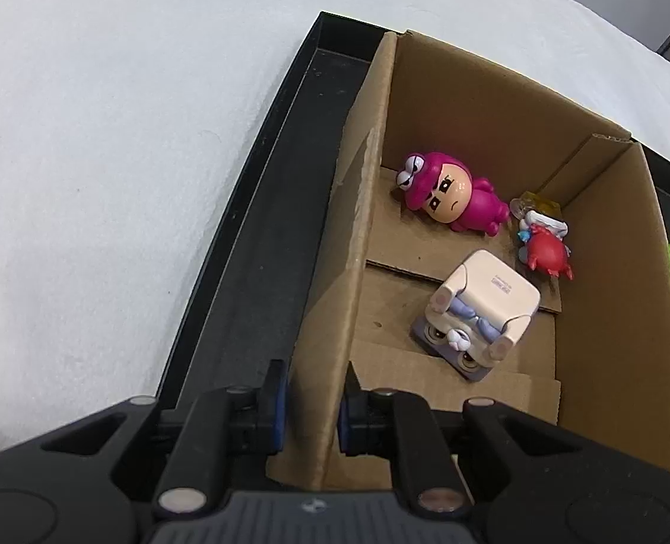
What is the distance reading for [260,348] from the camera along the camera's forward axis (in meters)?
0.197

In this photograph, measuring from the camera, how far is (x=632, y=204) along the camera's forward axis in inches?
6.83

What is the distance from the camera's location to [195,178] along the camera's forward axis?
22.4 cm

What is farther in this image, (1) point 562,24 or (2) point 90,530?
(1) point 562,24

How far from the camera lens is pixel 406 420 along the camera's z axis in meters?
0.085

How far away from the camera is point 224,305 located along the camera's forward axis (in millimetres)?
201

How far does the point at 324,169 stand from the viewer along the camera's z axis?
24.0 centimetres

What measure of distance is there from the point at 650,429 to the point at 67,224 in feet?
0.933

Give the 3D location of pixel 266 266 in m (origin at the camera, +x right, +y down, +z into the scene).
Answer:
(-0.033, -0.003, 0.212)

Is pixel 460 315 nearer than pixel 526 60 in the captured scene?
Yes

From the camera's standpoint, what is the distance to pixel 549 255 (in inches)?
7.95

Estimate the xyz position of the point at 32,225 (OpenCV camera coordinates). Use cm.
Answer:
(-16.0, -2.4, 19.5)

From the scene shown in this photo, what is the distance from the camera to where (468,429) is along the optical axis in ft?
0.293

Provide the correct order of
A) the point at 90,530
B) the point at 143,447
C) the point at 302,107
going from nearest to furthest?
the point at 90,530 → the point at 143,447 → the point at 302,107

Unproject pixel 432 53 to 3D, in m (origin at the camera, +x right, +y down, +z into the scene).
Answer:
(0.040, -0.087, 0.159)

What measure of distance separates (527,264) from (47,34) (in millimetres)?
364

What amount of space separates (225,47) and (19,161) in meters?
0.155

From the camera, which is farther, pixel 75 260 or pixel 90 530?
pixel 75 260

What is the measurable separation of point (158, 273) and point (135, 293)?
0.050 feet

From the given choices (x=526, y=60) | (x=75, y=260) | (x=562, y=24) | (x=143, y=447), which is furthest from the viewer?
(x=562, y=24)

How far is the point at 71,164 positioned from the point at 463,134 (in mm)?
209

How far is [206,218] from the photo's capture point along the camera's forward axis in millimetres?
216

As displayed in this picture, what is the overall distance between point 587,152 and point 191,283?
203 millimetres
